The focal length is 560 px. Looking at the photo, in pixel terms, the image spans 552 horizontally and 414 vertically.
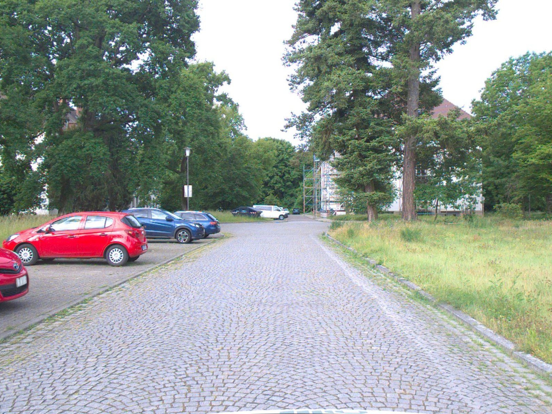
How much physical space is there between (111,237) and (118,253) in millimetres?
485

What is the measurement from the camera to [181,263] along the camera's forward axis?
17.4 metres

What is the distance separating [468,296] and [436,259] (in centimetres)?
648

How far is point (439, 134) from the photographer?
31.2 meters

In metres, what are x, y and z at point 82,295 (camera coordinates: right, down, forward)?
(-3.70, 1.62, 10.81)

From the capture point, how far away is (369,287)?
36.8 ft

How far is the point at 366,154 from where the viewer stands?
37275 mm

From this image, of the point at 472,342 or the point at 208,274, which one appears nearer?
the point at 472,342

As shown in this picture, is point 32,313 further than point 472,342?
Yes

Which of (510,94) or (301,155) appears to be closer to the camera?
(301,155)

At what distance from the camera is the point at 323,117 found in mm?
46412

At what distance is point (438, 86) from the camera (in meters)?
39.1

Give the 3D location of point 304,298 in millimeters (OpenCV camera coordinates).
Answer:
(512, 1543, 9849)

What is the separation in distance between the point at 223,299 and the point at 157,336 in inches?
113

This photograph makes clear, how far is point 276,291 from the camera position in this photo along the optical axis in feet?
35.3

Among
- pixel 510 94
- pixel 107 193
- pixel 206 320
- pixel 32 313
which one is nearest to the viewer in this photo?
pixel 206 320

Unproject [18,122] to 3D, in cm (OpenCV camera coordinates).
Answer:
(-1695, -528, 3720)

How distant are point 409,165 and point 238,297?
29.4m

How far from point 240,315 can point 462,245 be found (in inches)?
569

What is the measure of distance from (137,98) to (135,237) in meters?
31.8

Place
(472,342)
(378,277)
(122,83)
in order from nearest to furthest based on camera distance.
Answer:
(472,342) < (378,277) < (122,83)

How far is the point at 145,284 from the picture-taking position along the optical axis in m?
12.4

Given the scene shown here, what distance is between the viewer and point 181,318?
797cm
